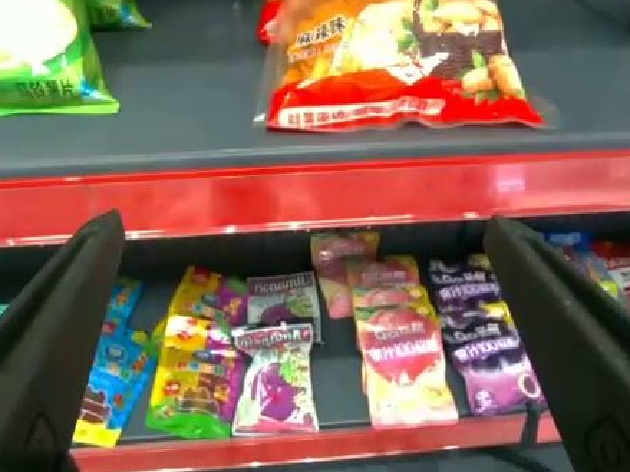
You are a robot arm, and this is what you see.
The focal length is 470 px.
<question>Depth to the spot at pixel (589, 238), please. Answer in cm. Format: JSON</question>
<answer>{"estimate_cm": 84.2}</answer>
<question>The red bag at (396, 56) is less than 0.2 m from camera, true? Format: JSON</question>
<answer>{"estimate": false}</answer>
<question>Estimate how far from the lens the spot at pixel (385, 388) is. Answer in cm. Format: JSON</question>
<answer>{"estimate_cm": 61.8}</answer>
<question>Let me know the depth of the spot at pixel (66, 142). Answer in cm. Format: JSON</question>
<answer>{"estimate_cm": 28.8}</answer>
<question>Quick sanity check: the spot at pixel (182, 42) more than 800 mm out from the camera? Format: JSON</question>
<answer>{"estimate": false}</answer>
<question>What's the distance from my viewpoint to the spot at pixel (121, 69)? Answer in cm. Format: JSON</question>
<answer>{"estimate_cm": 36.6}</answer>
